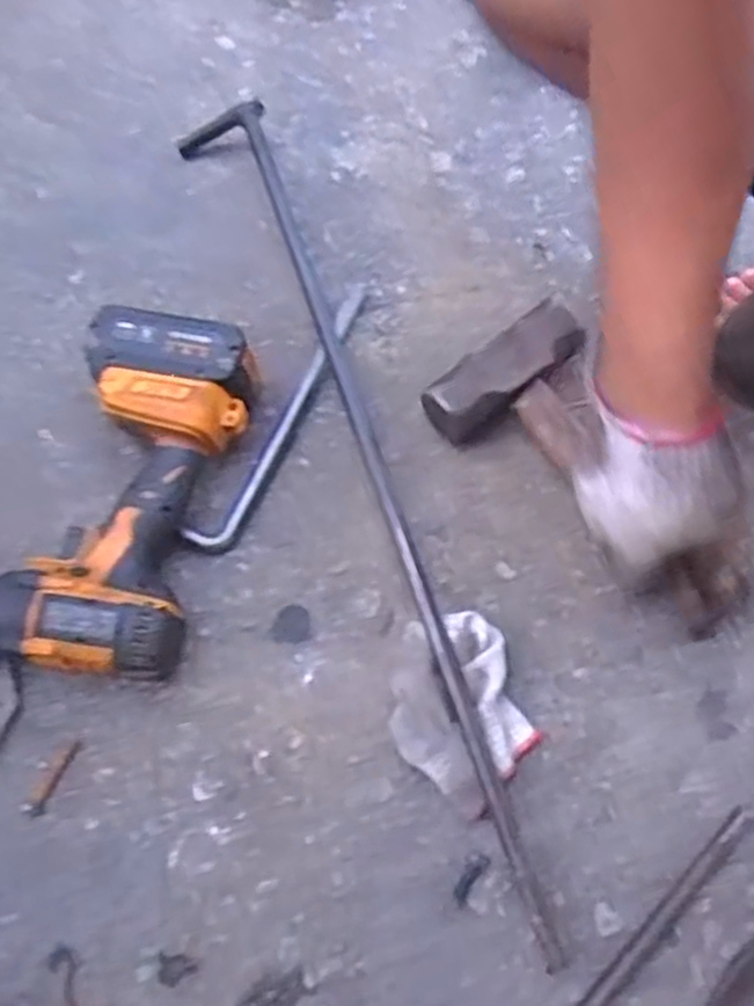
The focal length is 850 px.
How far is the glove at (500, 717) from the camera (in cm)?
55.4
